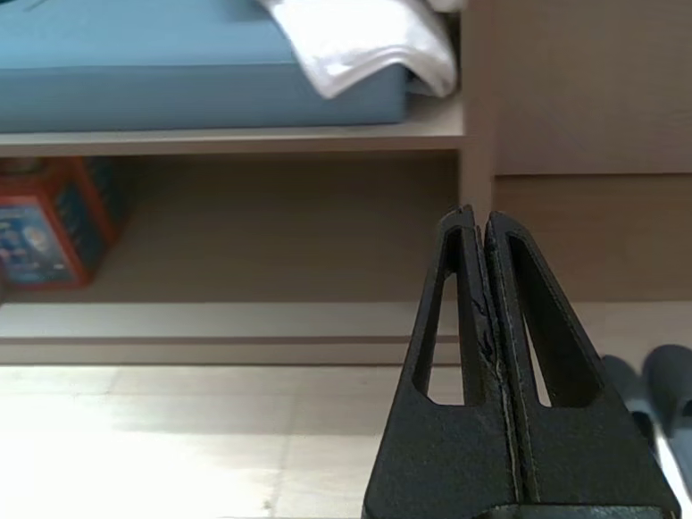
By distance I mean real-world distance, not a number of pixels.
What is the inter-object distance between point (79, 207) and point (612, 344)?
0.932 meters

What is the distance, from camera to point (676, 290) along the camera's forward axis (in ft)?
3.163

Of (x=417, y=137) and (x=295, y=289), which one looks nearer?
(x=417, y=137)

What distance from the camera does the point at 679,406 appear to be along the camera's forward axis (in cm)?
74.9

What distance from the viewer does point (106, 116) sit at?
729 millimetres

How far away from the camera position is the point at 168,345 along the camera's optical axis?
97.6 cm

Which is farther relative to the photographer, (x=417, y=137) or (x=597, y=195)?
(x=597, y=195)

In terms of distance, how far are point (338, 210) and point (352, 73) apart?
0.510 meters

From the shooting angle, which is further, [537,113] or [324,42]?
[537,113]

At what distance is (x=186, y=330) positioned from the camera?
3.172 feet

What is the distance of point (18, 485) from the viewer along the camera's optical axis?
89.4cm

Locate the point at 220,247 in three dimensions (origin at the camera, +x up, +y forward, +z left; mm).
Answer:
(22, 1096, 223)

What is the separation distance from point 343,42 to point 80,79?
30.7 centimetres

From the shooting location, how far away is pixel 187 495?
842 mm

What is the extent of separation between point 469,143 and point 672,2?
65.2cm

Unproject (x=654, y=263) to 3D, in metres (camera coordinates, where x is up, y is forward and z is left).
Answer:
(-0.007, 1.016, -0.584)

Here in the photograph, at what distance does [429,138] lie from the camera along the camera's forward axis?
66.0 centimetres
